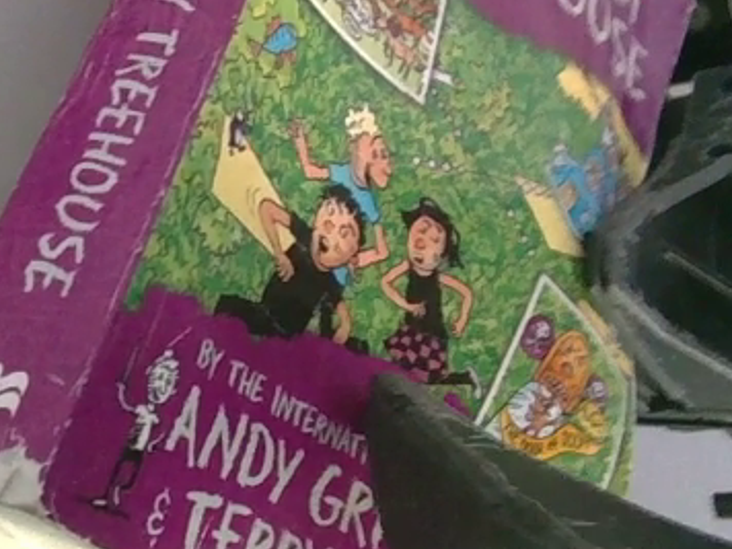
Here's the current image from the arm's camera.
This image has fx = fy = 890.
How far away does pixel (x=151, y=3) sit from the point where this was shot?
approximately 13.4 cm

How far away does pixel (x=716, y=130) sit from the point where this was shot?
approximately 26.9 cm

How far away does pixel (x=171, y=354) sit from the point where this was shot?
approximately 11.9 cm

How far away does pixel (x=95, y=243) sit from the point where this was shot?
approximately 11.5 cm

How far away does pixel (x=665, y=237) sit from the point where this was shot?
approximately 23.0 cm

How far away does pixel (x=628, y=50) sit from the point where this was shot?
approximately 23.0 cm

